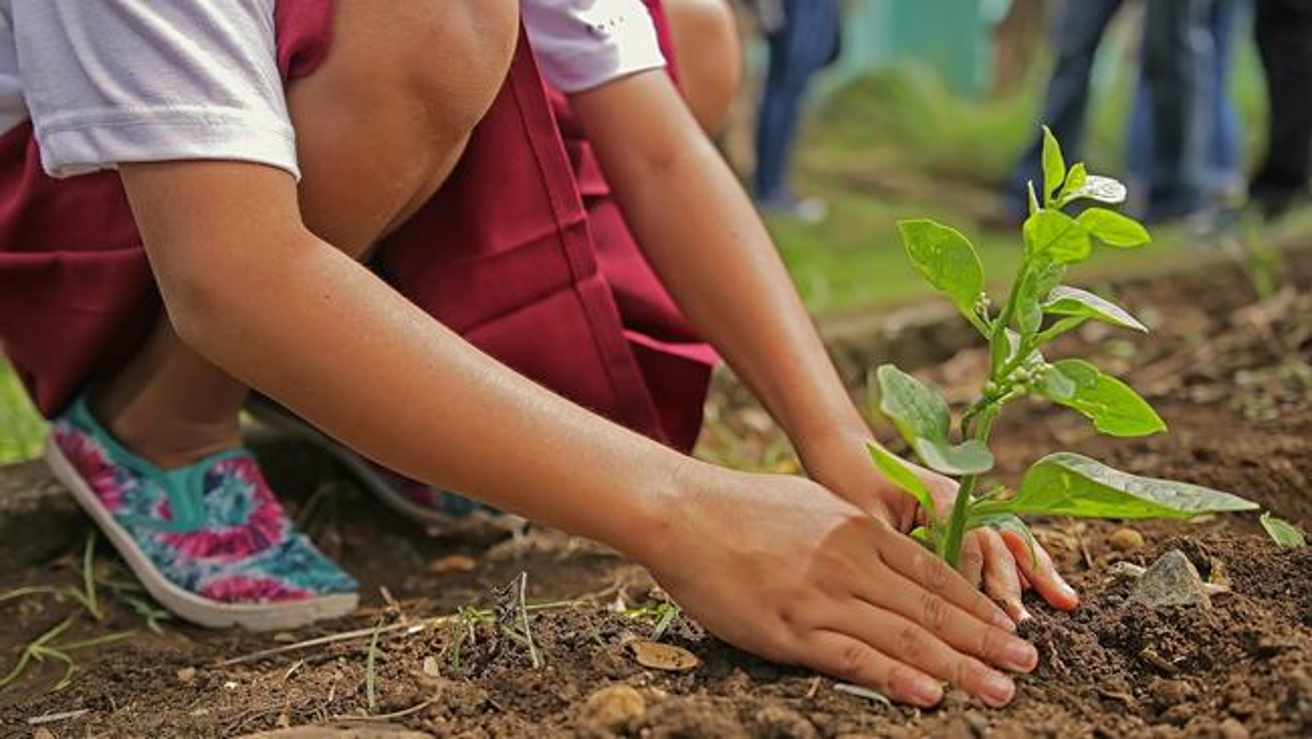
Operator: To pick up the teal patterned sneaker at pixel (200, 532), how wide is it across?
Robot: Somewhere near 8.9 cm.
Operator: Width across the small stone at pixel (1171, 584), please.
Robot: 2.8 cm
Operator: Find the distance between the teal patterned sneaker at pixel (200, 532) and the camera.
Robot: The teal patterned sneaker at pixel (200, 532) sits about 123.9 cm away.
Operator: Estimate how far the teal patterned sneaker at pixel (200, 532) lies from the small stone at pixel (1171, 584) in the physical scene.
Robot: Somewhere around 50.7 cm.
